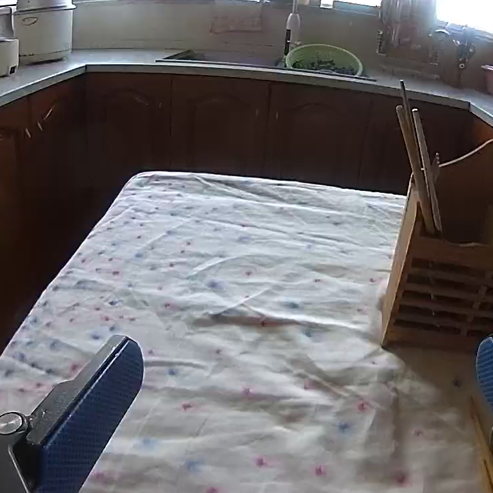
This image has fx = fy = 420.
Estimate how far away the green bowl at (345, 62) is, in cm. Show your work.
True size ~ 30.5 cm
Edges: (287, 54), (361, 62)
Size in the image = sqrt((361 - 287)**2 + (62 - 54)**2) = 74 px
Depth = focal length * true size / size in the image = 420 * 30.5 / 74 = 173.1 cm
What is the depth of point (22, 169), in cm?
104.0
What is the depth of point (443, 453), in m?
0.25
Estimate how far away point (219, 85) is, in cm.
136.0
